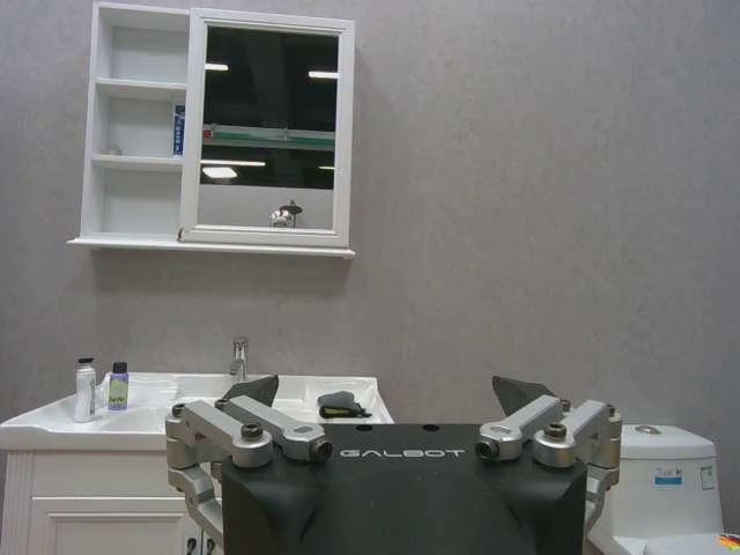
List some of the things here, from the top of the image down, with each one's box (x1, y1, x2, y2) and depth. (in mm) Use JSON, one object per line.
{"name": "white mirror cabinet", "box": [69, 3, 355, 258], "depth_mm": 1288}
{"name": "blue toothpaste box", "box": [173, 104, 185, 157], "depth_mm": 1323}
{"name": "silver faucet", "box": [229, 336, 249, 382], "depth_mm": 1269}
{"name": "white bottle", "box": [74, 357, 96, 422], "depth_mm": 1038}
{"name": "purple bottle", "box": [108, 362, 128, 410], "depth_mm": 1147}
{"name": "white sink", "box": [0, 372, 393, 451], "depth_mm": 1076}
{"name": "white toilet", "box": [589, 424, 734, 555], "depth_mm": 1263}

